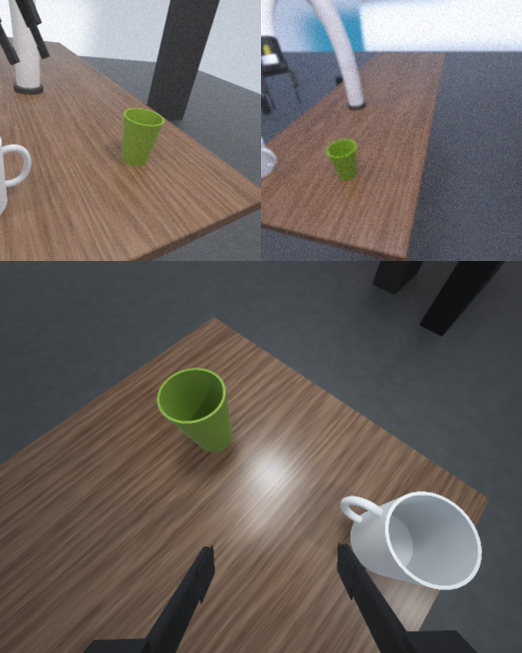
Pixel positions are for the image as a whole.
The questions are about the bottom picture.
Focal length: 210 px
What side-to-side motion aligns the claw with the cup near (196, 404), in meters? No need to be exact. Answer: 0.12 meters to the left
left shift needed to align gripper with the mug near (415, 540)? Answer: no
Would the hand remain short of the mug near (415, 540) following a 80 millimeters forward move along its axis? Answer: yes
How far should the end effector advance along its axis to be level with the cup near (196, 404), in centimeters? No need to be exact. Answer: ~22 centimeters
